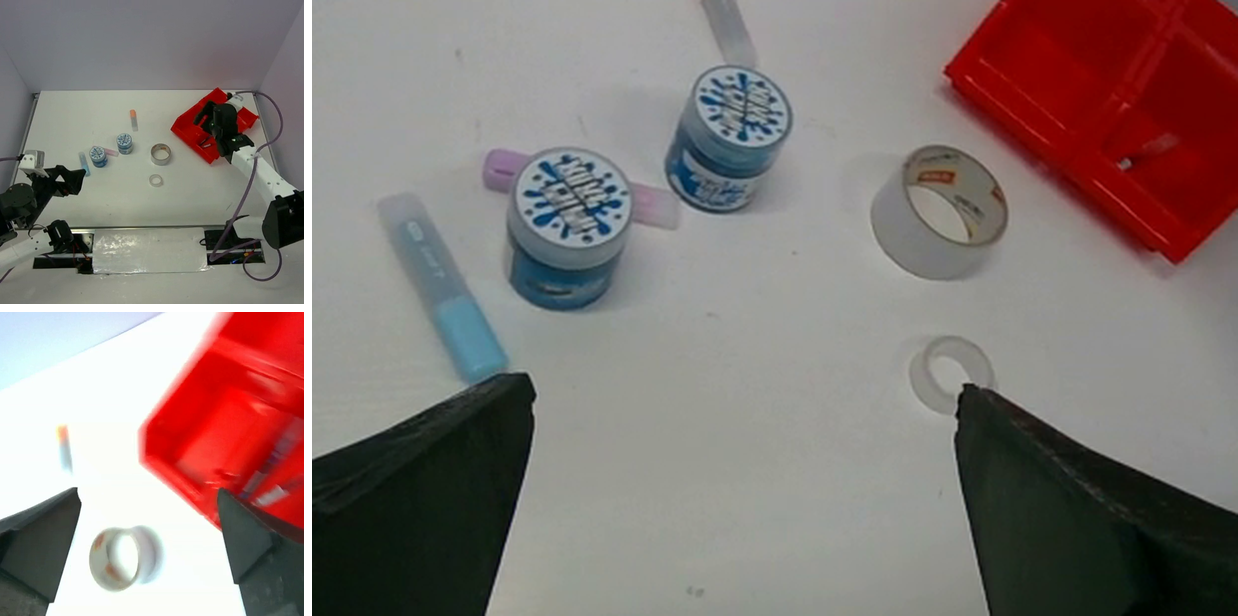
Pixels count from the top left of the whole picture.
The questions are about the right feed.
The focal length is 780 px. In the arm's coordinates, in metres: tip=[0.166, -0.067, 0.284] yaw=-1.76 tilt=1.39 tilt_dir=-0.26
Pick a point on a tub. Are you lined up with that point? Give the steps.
Tub: at (569, 225)
Spot straight below the gripper: (555, 594)
Gap right in the picture ~ -0.025 m
Gap up in the picture ~ 0.166 m
Picture right, in the arm's axes = (cos(yaw), sin(yaw)) = (cos(-1.76), sin(-1.76)) = (-0.188, -0.982)
Picture up, in the arm's axes = (-sin(yaw), cos(yaw)) = (0.982, -0.188)
Move = gap right * picture right + gap up * picture up = -0.025 * (-0.188, -0.982) + 0.166 * (0.982, -0.188) = (0.168, -0.007) m
New position = tip + move = (0.166, -0.067) + (0.168, -0.007) = (0.334, -0.074) m
Distance to move = sqrt(0.168**2 + (-0.007)**2) = 0.168 m
Lined up (within 0.02 m)? 0.168 >= 0.02, so no
